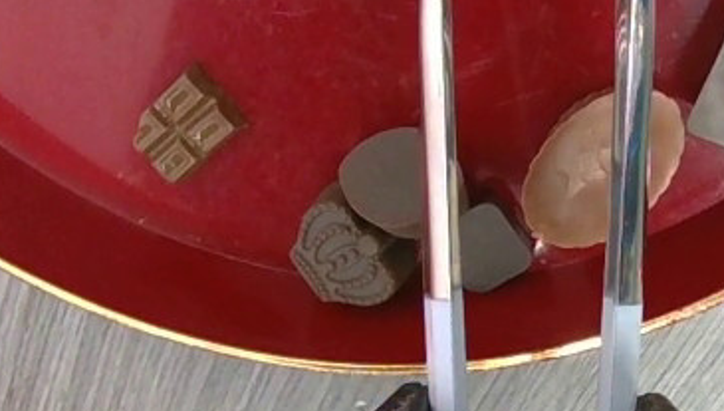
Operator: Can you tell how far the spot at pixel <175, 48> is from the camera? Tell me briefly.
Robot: The spot at pixel <175, 48> sits about 20 cm away.
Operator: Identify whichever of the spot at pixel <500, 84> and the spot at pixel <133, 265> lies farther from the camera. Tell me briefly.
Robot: The spot at pixel <133, 265>, by depth.
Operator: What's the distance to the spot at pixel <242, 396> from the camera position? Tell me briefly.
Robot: Looks like 24 cm.
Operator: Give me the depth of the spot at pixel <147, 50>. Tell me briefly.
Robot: I'd estimate 20 cm.
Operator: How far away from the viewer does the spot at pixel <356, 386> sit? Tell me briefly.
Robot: Looks like 22 cm.
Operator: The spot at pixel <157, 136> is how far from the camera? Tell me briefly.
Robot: Looks like 20 cm.
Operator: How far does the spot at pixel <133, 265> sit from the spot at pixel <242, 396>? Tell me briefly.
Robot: Just about 5 cm.
